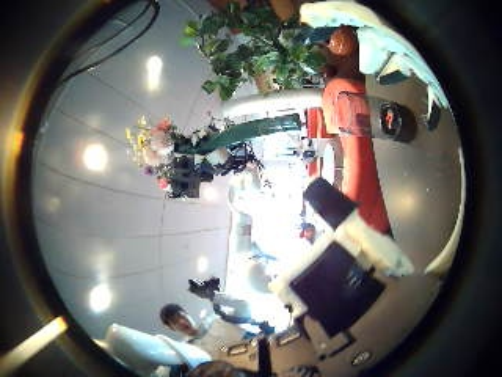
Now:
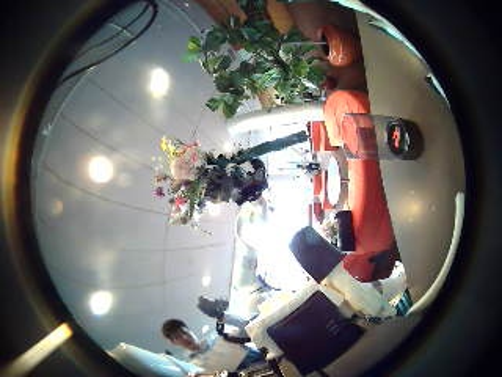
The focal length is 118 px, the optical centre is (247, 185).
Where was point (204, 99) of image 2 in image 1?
[201, 83]
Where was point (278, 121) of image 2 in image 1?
[275, 106]
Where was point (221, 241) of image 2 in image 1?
[216, 225]
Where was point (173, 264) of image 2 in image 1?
[170, 249]
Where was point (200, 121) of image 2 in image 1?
[195, 105]
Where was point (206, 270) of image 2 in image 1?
[201, 256]
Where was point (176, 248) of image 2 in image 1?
[172, 233]
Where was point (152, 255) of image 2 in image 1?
[149, 241]
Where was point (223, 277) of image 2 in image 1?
[219, 261]
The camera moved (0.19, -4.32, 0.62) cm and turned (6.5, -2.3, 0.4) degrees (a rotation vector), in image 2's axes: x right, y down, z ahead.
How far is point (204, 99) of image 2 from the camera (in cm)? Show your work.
Match in image 1: (201, 83)
Lens distortion: too large to triangulate
Depth by eye ≈ 214.6 cm
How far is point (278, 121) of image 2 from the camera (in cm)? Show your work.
Match in image 1: (275, 106)
Lens distortion: too large to triangulate
Depth by eye ≈ 274.0 cm
